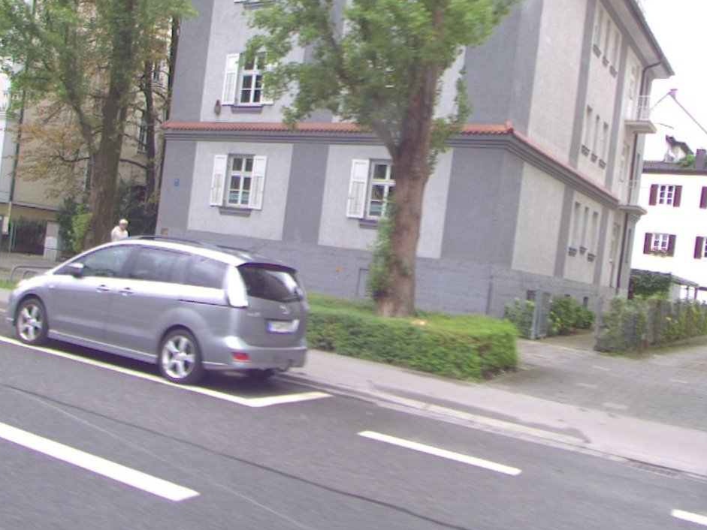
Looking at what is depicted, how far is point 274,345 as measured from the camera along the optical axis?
28.7ft

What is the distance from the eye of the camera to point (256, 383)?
367 inches

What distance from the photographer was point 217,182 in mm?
25086

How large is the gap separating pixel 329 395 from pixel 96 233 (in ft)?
34.5

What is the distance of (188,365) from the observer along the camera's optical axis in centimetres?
862

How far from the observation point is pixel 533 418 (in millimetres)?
9074

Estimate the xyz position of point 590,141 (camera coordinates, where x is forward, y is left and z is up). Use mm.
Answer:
(26575, -8411, 4242)

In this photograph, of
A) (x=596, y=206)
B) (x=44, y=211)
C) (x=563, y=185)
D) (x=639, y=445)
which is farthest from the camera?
(x=44, y=211)

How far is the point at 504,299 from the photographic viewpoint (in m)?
20.8

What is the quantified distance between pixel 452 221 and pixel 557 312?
14.7ft

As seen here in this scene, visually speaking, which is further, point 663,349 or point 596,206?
point 596,206

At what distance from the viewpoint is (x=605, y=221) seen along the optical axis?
29489 mm

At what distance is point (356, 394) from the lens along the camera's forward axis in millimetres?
9469

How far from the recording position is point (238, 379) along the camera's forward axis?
9.49 metres

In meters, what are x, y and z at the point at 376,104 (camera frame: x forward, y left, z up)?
(13.58, -0.42, 2.83)

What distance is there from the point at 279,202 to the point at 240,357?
15.7 metres

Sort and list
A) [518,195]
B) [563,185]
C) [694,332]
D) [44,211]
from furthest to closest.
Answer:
[44,211] > [694,332] > [563,185] > [518,195]

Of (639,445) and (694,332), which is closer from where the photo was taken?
(639,445)

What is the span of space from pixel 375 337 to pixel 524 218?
10.7 metres

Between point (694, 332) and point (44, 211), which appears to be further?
point (44, 211)

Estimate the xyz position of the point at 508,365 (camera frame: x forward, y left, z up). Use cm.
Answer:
(1300, -270, -169)

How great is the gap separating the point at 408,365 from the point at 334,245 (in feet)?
36.1

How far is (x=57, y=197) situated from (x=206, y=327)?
23.3m
